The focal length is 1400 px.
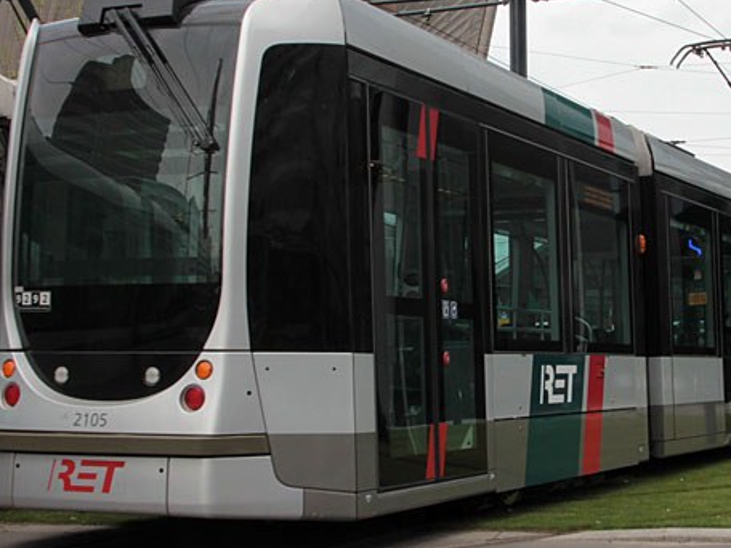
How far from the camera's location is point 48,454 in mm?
8353

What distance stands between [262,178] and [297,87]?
592 millimetres

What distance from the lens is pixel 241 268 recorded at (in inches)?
316

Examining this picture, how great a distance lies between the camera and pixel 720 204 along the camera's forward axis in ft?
50.4

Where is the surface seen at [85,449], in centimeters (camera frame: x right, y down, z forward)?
(-159, 100, 822)

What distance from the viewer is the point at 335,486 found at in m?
8.18

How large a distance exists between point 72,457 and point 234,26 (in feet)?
8.76

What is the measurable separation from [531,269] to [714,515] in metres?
2.27

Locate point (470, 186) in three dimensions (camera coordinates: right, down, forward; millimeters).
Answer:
(734, -612, 9769)

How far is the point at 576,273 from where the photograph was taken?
1143 centimetres

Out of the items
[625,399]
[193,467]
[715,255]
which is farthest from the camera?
[715,255]

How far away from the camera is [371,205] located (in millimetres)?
8523

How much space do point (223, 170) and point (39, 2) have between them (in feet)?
84.1

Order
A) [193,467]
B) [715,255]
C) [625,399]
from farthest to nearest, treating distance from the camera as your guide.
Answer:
[715,255], [625,399], [193,467]

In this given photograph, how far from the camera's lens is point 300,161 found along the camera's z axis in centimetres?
820

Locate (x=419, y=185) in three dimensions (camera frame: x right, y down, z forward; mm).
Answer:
(351, -581, 9132)

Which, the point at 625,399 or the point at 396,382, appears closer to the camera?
the point at 396,382

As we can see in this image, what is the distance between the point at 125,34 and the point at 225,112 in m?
0.90

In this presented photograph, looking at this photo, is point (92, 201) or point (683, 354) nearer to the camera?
point (92, 201)

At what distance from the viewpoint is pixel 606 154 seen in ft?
40.5

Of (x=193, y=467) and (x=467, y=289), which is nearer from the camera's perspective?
(x=193, y=467)

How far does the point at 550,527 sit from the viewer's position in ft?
32.8

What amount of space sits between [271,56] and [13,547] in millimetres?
3697
